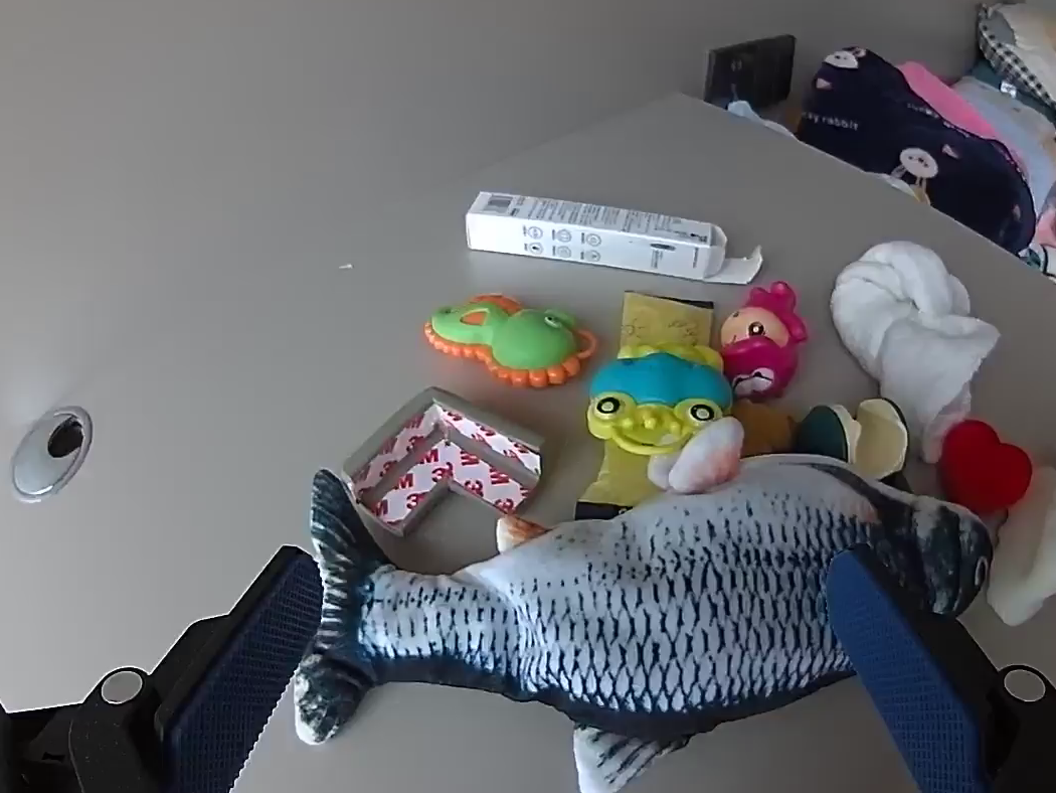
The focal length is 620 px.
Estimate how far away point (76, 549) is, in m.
0.214
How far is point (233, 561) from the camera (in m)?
0.222
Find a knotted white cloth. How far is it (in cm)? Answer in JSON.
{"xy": [913, 332], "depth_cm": 25.7}
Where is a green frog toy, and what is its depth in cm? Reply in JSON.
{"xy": [516, 340], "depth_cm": 27.2}
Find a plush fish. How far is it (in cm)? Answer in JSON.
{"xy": [636, 599], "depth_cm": 17.5}
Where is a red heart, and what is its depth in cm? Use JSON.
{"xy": [987, 466], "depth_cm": 23.7}
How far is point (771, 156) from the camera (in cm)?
46.3
